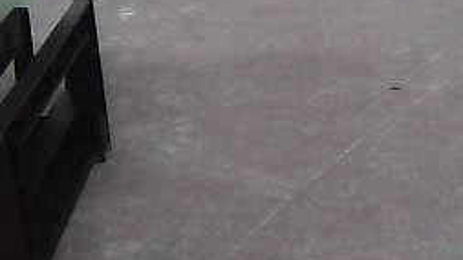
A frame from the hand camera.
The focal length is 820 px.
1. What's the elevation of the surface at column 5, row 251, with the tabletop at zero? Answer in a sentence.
Its height is 2.9 cm.
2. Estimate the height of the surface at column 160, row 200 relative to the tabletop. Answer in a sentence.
It's 0.0 cm up.
